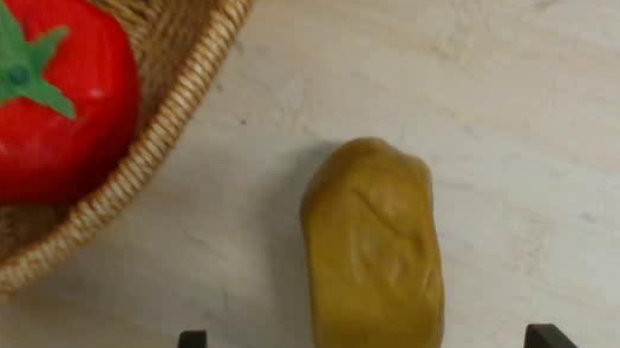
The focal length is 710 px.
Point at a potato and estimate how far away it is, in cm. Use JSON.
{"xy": [376, 264], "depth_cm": 23.9}
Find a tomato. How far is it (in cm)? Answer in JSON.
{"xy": [17, 91], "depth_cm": 22.9}
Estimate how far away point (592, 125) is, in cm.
28.4
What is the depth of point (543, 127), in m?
0.286
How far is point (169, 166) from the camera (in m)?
0.294
